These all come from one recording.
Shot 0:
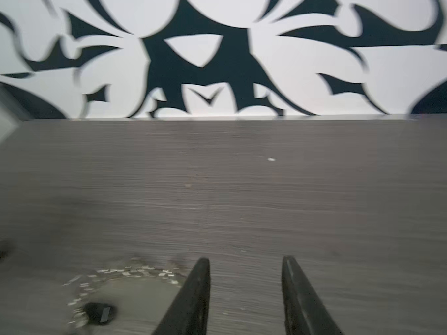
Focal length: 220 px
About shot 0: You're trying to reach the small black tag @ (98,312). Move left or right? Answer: left
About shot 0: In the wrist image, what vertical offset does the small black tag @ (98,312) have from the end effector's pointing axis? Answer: 236 mm down
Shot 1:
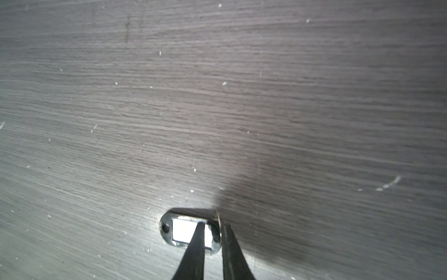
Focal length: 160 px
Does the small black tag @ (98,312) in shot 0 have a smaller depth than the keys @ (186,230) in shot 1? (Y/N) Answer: N
